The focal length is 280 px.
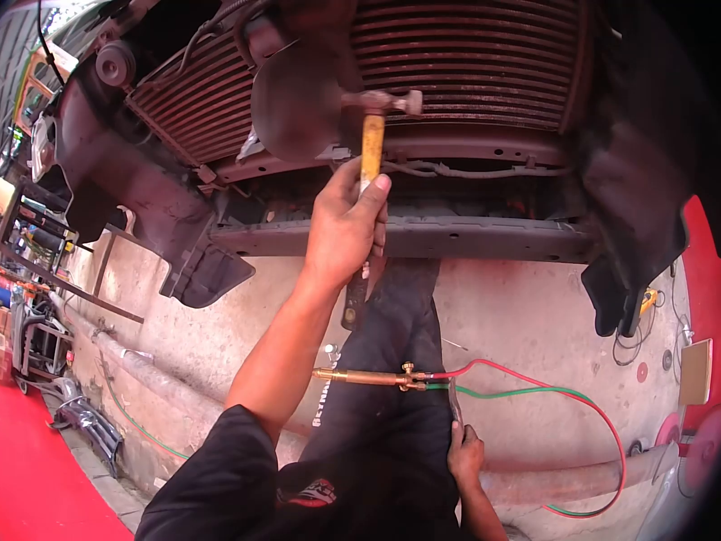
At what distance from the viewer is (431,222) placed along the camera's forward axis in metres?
0.409

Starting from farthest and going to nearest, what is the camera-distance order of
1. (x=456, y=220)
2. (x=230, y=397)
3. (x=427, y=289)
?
(x=427, y=289)
(x=456, y=220)
(x=230, y=397)

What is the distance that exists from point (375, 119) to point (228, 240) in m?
0.419

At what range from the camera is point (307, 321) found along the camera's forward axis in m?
0.278

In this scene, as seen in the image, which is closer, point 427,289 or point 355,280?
point 355,280

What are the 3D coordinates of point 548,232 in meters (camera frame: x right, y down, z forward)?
(0.298, -0.062, 0.357)

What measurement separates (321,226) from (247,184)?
0.460 metres

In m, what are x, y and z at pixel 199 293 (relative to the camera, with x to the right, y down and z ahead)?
(-0.346, 0.048, 0.521)

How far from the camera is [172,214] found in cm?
44.0

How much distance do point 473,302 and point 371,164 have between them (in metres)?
0.771

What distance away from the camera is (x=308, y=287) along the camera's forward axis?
10.52 inches

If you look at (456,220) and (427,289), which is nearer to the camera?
(456,220)

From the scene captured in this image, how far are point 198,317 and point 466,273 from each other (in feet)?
4.106

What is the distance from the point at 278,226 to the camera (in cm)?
48.3

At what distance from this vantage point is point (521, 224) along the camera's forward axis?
0.373 meters

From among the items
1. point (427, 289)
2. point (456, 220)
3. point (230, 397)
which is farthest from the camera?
point (427, 289)

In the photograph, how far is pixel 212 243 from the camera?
528 mm

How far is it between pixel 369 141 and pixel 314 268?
14.1cm

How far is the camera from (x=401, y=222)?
0.422 m

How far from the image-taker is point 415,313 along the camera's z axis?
0.705 metres

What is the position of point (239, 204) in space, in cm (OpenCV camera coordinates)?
(-30.9, -17.4, 65.0)

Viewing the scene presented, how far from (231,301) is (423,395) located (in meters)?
0.982
